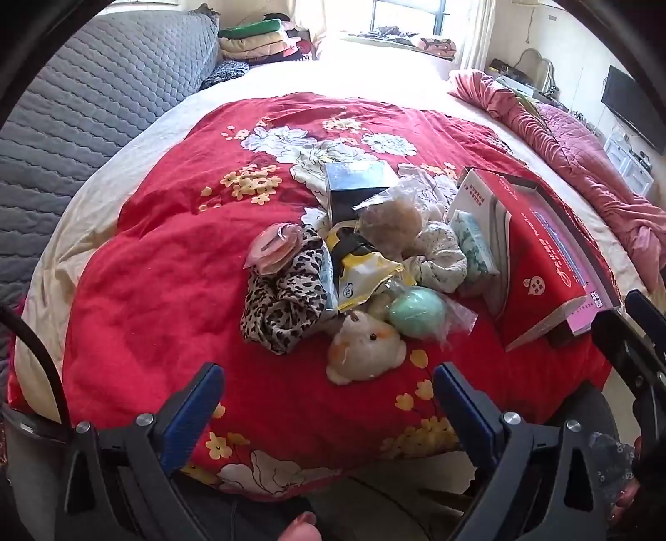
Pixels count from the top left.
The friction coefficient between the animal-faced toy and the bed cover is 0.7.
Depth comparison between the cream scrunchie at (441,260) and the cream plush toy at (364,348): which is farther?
cream scrunchie
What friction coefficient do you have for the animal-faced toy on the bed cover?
It is 0.7.
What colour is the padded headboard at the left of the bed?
The padded headboard is grey.
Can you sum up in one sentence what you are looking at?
A pile of small soft items, packets and boxes sits on a bed, with two gripper devices reaching in from the bottom of the view.
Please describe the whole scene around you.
You are facing a bed in a bright room, with a heap of small items such as a leopard-print scrunchie, an animal-faced toy and some boxes in the middle of it. Folded fabrics are stacked near the far side, and a pink cover lies along the right edge. Behind the bed there is a window with light curtains, and a dark screen hangs on the wall at the right.
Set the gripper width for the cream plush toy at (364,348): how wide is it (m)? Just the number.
0.051
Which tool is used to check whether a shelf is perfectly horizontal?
A spirit level.
